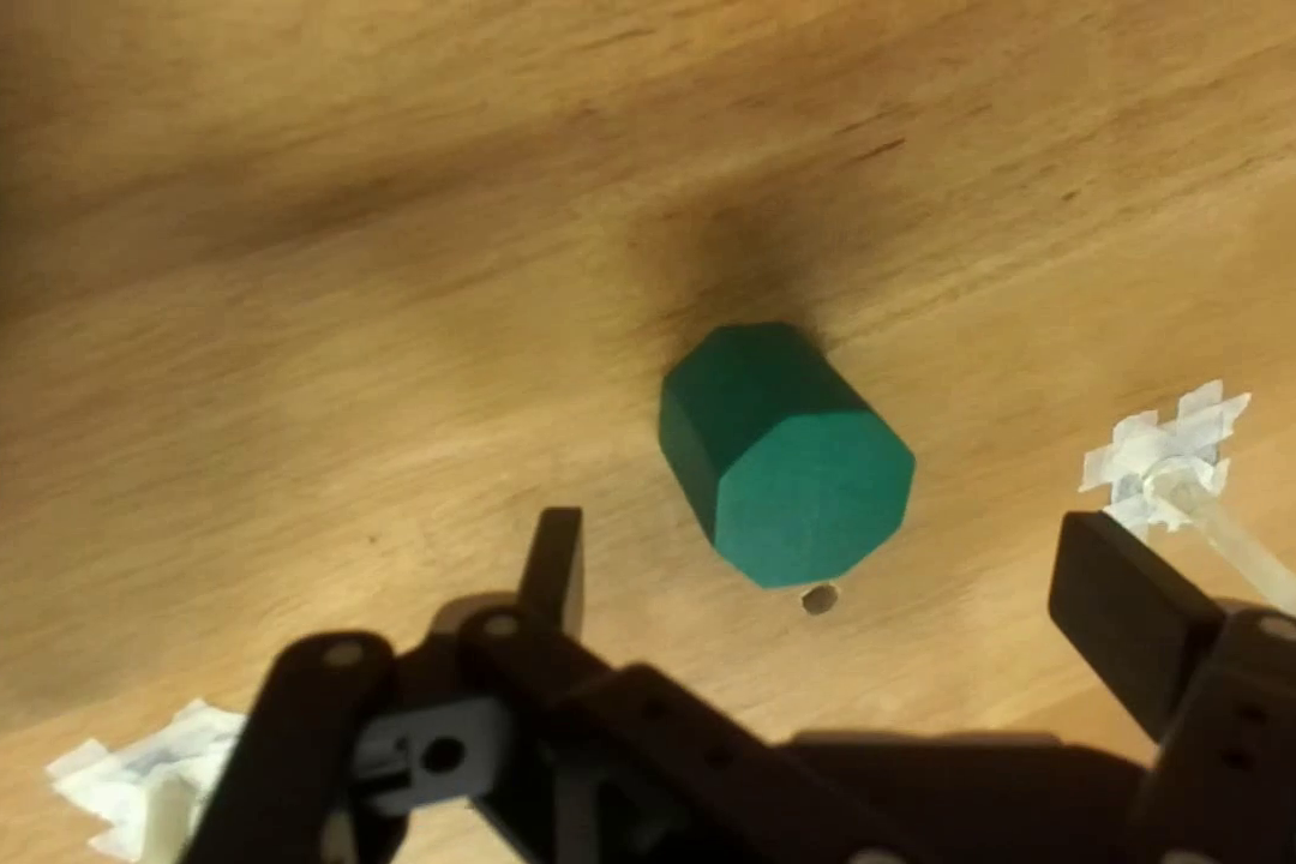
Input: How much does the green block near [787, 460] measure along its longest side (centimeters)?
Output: 5.1 centimeters.
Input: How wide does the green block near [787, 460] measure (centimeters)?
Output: 3.6 centimeters.
